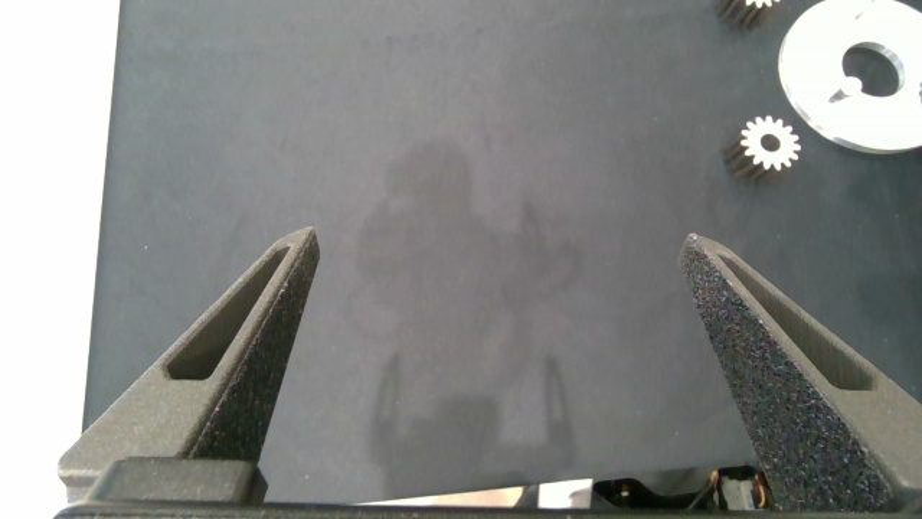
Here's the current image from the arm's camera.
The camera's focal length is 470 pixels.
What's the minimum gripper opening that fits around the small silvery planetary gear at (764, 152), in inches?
1.4
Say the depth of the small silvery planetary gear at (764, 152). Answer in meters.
0.332
